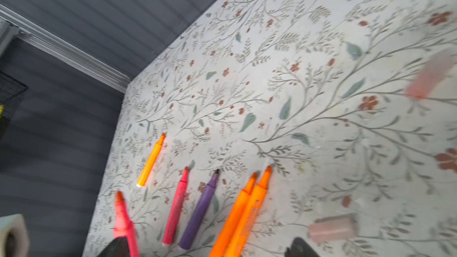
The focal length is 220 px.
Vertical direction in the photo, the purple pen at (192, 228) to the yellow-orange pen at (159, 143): up.
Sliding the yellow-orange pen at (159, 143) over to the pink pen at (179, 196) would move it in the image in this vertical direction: down.
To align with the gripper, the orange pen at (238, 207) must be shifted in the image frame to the left.
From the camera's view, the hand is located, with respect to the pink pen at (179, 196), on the right.
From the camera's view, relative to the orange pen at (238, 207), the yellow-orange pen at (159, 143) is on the left.
